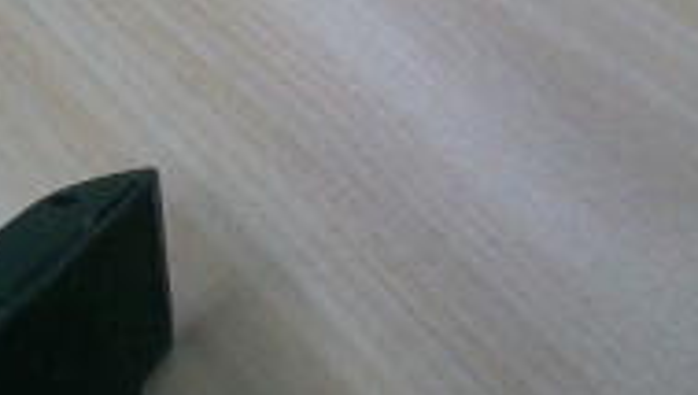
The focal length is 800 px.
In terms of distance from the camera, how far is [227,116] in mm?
116

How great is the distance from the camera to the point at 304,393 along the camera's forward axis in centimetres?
9.9

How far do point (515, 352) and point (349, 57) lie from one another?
4.9cm

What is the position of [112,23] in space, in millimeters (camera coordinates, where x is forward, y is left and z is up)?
(125, 35, 26)

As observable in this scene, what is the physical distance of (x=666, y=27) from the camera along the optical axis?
113mm

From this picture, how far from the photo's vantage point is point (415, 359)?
0.324ft

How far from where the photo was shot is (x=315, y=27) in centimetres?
12.0

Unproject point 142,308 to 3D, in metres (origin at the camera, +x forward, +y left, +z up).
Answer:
(0.084, 0.020, -0.011)

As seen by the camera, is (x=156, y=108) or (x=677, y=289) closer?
(x=677, y=289)

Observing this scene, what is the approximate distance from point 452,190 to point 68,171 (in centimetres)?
5.3

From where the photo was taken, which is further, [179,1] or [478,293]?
[179,1]

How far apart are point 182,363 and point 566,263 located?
4.9 cm

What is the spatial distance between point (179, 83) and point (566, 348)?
0.066m

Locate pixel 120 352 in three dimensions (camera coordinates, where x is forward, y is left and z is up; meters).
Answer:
(0.080, 0.021, -0.014)

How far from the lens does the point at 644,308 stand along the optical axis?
0.097 meters

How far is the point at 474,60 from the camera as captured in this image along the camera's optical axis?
115 mm

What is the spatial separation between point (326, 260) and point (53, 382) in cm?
4.2

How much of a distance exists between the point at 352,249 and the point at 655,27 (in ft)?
0.182

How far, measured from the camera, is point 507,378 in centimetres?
9.6

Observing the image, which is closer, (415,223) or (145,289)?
(145,289)

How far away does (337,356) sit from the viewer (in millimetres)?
100
